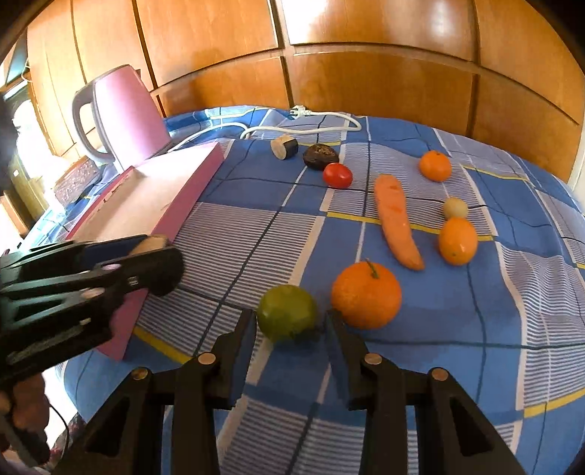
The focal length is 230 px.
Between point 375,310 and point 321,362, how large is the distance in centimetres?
4.0

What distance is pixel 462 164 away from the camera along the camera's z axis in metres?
0.25

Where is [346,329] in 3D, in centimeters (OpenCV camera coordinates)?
(2.4, 4.1, 9.4)

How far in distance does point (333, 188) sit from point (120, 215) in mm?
284

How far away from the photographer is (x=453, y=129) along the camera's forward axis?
35.5cm

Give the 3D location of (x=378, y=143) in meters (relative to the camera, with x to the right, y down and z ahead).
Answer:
(0.120, -0.135, 0.290)

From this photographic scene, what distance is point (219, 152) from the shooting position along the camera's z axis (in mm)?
301

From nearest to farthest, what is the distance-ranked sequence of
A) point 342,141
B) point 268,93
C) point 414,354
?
point 414,354, point 342,141, point 268,93

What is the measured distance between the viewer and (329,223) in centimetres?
19.6

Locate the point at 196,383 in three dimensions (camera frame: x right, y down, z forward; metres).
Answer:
(-0.031, 0.047, 0.059)

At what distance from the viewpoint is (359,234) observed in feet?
0.60

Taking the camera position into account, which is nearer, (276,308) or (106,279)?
(106,279)

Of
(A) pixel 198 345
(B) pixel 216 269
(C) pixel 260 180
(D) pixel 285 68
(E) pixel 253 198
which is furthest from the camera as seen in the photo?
(D) pixel 285 68

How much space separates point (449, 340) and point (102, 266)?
7.54 inches

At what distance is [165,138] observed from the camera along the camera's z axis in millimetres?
411

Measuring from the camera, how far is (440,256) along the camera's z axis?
154 mm

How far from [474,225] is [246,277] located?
214 mm

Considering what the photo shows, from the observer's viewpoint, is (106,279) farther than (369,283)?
No

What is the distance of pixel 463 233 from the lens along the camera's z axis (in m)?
0.13

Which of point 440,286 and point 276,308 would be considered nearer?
point 276,308

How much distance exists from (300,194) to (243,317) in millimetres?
155

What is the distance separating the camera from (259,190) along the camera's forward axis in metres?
0.25

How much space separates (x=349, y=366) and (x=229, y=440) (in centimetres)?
7.8
